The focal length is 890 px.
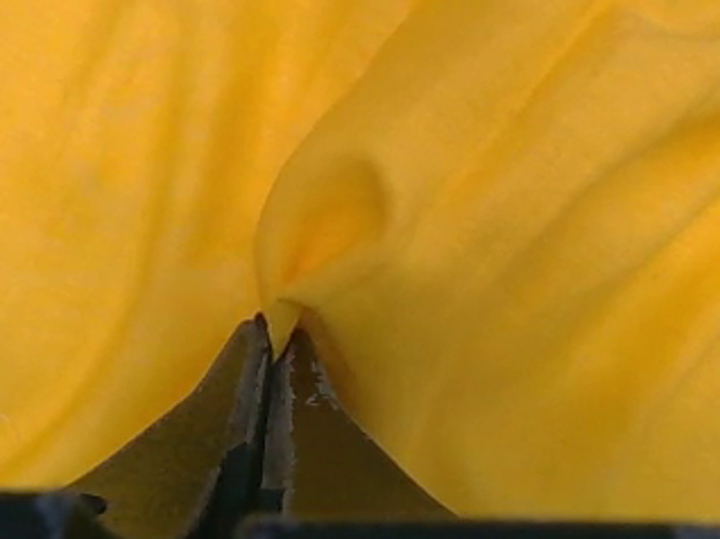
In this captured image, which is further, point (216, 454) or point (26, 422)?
point (26, 422)

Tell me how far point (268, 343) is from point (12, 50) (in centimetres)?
9.2

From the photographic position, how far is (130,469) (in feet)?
0.28

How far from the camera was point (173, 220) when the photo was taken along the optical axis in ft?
0.60

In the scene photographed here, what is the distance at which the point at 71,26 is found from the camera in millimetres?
182

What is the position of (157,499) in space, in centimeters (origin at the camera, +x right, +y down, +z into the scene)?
(-1.8, 2.0, 7.7)

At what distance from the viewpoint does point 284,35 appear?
0.623 feet

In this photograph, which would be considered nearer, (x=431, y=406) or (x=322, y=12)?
(x=431, y=406)

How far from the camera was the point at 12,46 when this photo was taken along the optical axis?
7.03 inches

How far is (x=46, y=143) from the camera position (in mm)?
178

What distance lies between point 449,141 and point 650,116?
0.04 meters

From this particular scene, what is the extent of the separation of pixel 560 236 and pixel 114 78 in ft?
0.32

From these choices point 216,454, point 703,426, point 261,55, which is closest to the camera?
point 216,454

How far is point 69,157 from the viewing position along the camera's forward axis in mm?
179

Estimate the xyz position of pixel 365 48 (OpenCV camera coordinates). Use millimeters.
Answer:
(1, -48, 190)

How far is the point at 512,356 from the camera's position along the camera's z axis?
0.17 meters

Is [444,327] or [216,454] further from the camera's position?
[444,327]

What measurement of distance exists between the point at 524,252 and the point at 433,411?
0.04 meters

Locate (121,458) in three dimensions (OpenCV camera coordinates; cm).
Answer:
(-2.4, 1.9, 8.9)

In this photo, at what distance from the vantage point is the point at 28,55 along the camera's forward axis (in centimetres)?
17.9

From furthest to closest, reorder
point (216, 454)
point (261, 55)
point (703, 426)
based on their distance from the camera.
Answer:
1. point (261, 55)
2. point (703, 426)
3. point (216, 454)

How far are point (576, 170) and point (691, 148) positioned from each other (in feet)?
0.08
